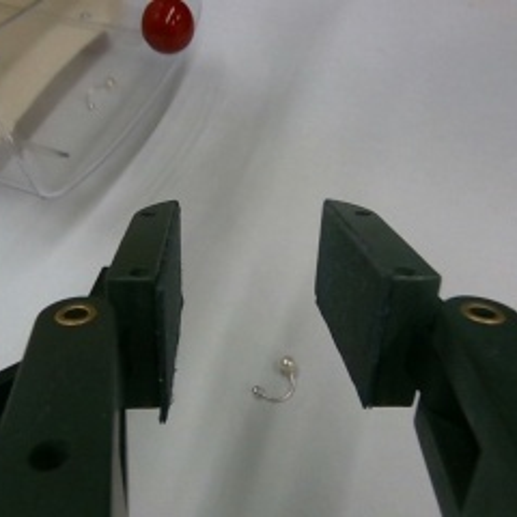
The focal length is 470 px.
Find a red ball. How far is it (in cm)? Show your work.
Pixel: (169, 24)
Edges: (143, 26), (192, 26)
Span in the image = 192 - 143 = 49 px
True span: about 1.6 cm
Depth = focal length * true span / span in the image = 470 * 1.6 / 49 = 15.3 cm
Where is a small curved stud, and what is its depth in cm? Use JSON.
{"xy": [285, 365], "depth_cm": 14.5}
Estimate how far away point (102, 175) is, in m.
0.191
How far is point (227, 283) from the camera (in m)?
0.162
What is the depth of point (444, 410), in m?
0.073
